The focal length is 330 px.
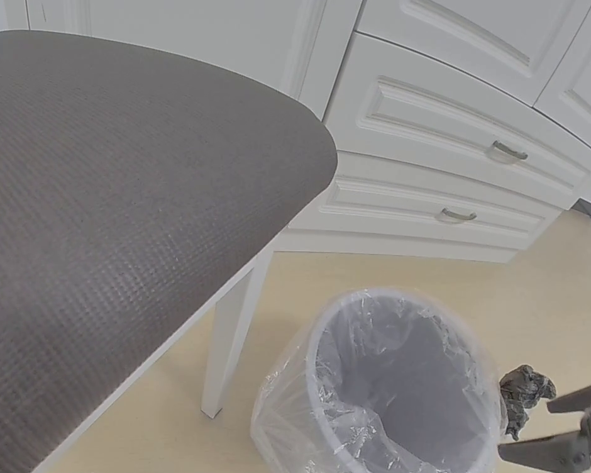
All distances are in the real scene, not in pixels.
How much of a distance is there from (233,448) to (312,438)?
0.760ft

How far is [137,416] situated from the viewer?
1.279ft

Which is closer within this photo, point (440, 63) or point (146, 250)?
point (146, 250)

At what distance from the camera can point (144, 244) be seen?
0.245 ft

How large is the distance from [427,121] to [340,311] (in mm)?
388

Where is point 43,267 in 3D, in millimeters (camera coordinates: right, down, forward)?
(-56, 4, 60)

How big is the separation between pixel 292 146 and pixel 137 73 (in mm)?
99

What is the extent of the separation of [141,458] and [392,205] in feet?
2.134

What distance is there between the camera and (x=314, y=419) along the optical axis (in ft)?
0.806

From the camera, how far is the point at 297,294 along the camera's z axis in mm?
654

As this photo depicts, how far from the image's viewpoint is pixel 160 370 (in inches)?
17.94

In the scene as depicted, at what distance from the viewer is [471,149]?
608mm

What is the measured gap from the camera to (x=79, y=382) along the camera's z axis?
54 millimetres

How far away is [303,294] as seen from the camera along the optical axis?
2.161 ft

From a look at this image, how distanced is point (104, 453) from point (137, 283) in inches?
17.78

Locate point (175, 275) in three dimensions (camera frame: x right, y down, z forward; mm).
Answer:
(-29, 9, 77)

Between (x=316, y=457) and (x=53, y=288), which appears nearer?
(x=53, y=288)

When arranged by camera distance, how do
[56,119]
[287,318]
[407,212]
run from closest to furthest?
[56,119] < [287,318] < [407,212]

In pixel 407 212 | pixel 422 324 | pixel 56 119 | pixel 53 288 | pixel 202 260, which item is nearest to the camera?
pixel 53 288

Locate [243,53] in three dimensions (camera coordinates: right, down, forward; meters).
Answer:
(-0.060, -0.243, 0.414)

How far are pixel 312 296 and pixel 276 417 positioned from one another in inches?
15.24

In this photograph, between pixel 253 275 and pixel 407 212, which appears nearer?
pixel 253 275

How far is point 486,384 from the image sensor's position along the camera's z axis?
329 mm
